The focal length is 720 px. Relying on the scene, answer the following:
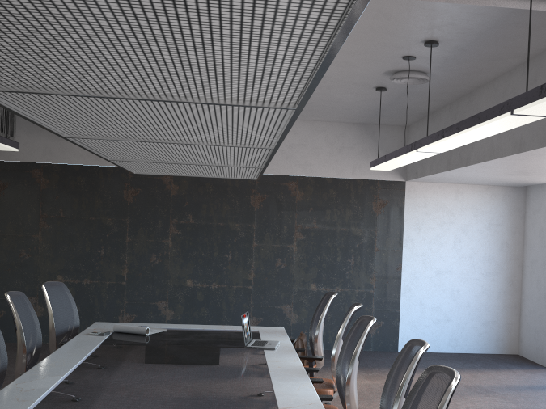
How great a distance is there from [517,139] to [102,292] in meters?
6.31

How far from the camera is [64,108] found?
3536mm

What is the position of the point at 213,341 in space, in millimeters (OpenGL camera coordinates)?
(-530, -1216, -6347)

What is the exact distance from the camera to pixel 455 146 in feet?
17.6

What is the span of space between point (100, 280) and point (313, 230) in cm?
312

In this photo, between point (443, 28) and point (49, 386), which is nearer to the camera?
point (49, 386)

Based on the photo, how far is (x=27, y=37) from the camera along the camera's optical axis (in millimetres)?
2170

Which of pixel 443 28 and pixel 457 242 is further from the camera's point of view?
pixel 457 242

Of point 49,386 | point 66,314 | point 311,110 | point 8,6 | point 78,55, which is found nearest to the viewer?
point 8,6

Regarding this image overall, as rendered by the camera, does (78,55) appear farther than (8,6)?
Yes

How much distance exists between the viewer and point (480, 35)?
561 centimetres

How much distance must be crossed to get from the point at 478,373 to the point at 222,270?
3851mm

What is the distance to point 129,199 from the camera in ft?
34.0

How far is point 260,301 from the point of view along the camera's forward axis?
10412 mm

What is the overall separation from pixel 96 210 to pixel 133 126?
6.50 meters

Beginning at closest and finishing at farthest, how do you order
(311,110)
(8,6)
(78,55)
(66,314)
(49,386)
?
(8,6) < (78,55) < (49,386) < (66,314) < (311,110)

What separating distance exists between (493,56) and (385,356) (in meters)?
5.15

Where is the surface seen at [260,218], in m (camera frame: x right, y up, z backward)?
(-0.17, -0.21, -10.45)

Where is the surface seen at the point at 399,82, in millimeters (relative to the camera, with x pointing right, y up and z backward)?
(1270, 1222, -7218)

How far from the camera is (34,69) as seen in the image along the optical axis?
2.63 meters

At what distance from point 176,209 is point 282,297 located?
1.98m

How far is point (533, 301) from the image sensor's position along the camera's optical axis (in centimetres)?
1017

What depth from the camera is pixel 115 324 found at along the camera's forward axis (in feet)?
22.0
